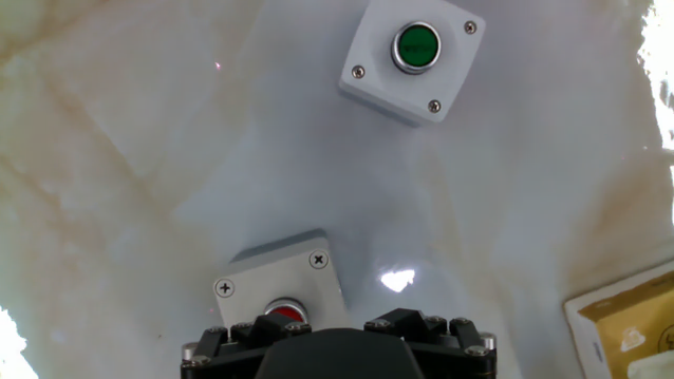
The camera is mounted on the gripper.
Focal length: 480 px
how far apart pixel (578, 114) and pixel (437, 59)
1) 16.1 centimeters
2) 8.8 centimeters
1

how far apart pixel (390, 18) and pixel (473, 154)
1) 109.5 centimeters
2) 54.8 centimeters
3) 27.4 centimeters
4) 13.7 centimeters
4

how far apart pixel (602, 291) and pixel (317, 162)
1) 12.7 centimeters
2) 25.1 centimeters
2

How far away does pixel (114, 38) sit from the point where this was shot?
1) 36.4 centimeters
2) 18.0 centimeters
1

